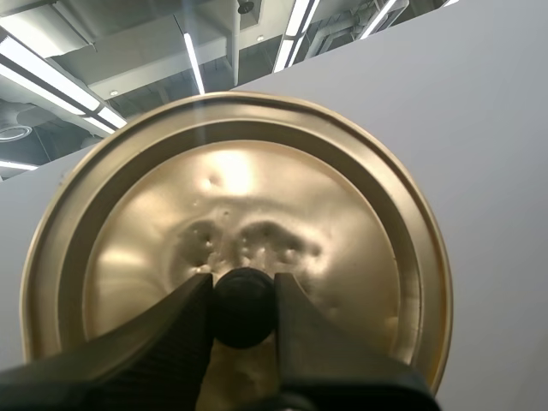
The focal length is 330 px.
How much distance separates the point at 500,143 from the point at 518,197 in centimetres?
3.8

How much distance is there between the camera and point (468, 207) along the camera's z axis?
8.50 inches

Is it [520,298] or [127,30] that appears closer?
[520,298]

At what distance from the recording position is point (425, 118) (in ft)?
0.733

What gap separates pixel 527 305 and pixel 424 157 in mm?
111

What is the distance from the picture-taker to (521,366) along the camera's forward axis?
196 mm

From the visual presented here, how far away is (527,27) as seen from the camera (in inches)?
9.47

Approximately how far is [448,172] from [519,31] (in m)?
0.124

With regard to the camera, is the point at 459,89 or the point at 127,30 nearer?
the point at 459,89

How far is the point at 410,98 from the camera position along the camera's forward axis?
0.736 feet

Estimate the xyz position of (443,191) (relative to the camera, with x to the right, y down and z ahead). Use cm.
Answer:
(10.7, -0.9, 21.7)

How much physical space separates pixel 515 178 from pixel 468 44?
101 mm

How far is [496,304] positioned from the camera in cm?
20.4

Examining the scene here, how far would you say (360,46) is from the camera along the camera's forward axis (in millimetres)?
226

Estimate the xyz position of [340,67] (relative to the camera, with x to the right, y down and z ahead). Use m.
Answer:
(0.040, -0.092, 0.222)

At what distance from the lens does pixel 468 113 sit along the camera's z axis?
22.6 cm
